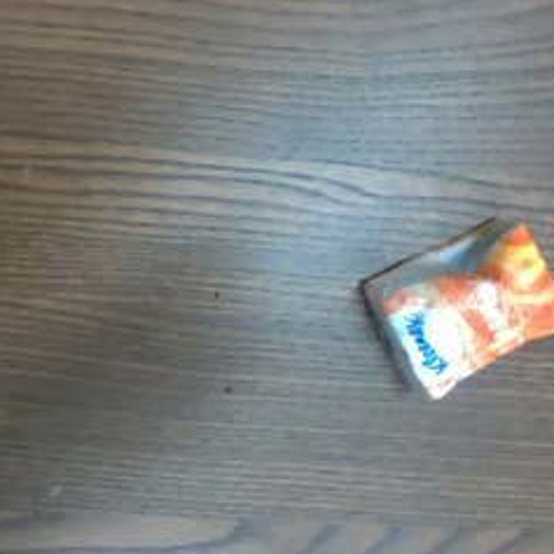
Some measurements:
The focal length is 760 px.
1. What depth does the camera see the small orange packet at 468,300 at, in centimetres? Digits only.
31.6
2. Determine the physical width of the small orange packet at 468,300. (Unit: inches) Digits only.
2.1
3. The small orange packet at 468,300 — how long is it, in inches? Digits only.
3.0
